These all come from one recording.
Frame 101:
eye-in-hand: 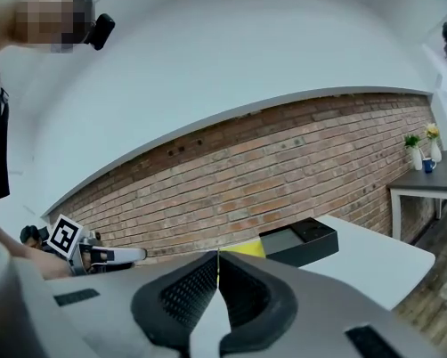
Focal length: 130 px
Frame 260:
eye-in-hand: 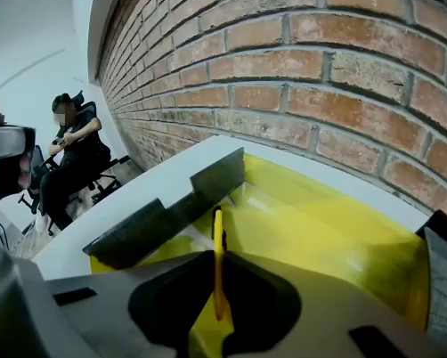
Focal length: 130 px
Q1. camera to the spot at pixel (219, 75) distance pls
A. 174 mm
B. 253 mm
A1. B. 253 mm

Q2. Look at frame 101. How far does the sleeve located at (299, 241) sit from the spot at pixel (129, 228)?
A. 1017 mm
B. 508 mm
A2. A. 1017 mm

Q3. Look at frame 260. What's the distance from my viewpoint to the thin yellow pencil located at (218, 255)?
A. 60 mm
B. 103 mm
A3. B. 103 mm

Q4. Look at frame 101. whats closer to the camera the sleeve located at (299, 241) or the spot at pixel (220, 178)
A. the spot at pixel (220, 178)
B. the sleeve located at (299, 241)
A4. B. the sleeve located at (299, 241)

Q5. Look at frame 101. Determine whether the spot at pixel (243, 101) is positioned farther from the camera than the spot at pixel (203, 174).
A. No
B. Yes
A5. A. No

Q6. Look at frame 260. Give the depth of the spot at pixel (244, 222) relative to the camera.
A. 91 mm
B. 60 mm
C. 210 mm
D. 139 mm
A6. D. 139 mm

